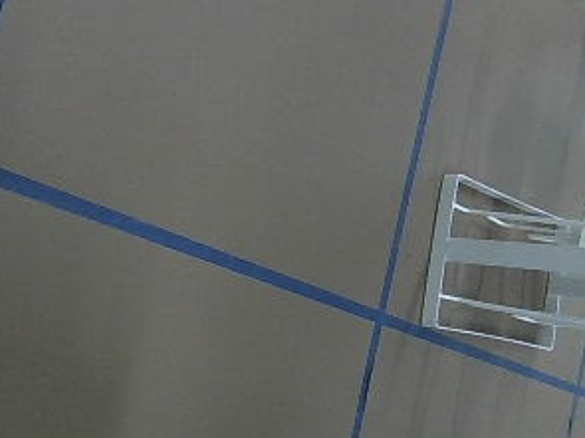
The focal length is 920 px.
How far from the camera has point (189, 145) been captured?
1.881 feet

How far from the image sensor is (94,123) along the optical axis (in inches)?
20.28

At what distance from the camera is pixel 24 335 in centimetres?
48.3

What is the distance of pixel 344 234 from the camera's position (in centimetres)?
70.1

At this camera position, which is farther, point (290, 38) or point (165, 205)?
point (290, 38)

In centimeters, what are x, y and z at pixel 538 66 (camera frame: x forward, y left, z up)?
(92.3, -23.3, 14.5)

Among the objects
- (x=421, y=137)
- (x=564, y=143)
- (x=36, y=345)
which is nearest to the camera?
(x=36, y=345)

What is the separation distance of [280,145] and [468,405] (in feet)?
1.167

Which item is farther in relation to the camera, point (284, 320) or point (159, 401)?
point (284, 320)

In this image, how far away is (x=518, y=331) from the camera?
924 millimetres

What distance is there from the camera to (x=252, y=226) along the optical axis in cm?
62.2

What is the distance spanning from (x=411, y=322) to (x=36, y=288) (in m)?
0.376

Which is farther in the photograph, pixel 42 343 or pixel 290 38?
pixel 290 38

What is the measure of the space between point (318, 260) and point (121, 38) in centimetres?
23.1

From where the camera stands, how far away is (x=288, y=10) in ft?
2.095

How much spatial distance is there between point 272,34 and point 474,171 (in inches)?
11.36

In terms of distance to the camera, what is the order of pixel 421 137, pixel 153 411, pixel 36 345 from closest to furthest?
1. pixel 36 345
2. pixel 153 411
3. pixel 421 137

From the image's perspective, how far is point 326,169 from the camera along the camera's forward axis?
0.680 m

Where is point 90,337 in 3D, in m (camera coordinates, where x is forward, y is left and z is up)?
(0.518, 0.116, -0.068)

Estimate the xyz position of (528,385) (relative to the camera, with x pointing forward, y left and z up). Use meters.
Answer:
(0.950, -0.236, -0.168)

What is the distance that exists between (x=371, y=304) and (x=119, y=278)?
0.851 ft

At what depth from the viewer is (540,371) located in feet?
3.176

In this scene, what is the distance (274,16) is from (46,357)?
278mm
